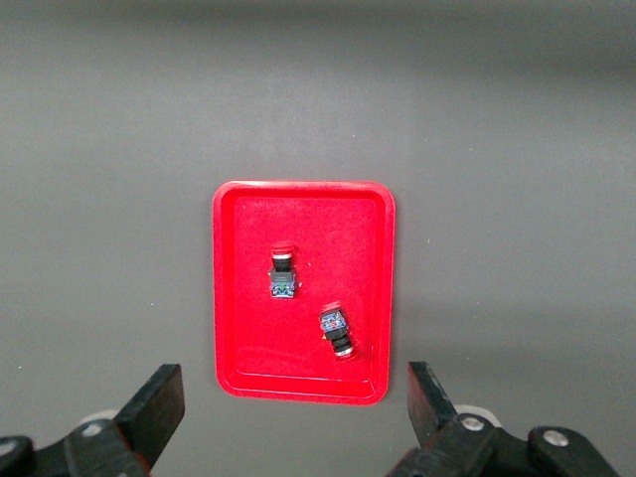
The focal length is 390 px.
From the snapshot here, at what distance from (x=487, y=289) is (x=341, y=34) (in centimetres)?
42.6

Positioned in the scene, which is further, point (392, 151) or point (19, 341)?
point (19, 341)

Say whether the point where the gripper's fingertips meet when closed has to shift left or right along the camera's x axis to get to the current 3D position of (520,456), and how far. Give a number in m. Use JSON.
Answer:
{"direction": "right", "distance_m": 0.062}

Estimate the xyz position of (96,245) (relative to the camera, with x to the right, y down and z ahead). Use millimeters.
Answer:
(-365, 5, 622)

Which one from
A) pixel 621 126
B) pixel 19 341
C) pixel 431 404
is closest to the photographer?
pixel 431 404

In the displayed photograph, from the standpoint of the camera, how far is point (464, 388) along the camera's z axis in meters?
0.585

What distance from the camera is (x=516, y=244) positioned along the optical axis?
1.816 feet

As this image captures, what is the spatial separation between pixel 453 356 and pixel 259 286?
315mm

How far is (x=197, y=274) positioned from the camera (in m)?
0.611

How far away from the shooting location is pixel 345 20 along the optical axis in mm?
543

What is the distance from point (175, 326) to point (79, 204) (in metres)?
0.250

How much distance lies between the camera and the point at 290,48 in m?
0.555

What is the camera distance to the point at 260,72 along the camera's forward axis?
22.19 inches

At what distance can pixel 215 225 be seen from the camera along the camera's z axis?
576mm

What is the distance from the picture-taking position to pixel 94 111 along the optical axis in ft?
1.955

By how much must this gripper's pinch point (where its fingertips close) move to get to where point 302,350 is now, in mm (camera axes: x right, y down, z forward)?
(-19, 107, 443)

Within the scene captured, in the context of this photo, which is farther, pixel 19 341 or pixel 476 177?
pixel 19 341

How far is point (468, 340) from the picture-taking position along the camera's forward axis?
0.577 meters

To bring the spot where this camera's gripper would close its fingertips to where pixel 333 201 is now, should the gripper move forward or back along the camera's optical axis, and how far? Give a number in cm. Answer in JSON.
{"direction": "forward", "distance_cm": 40.9}

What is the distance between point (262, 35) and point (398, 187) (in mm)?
297

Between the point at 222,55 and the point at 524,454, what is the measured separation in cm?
60.8

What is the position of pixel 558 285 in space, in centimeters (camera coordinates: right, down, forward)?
(34.4, 6.2, 55.3)

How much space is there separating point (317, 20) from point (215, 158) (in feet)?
0.816

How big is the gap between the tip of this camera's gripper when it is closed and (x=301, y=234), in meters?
0.428

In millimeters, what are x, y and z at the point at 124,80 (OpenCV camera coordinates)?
(-301, -248, 585)

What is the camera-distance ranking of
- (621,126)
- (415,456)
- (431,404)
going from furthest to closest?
(621,126) → (431,404) → (415,456)

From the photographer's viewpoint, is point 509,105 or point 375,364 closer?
point 509,105
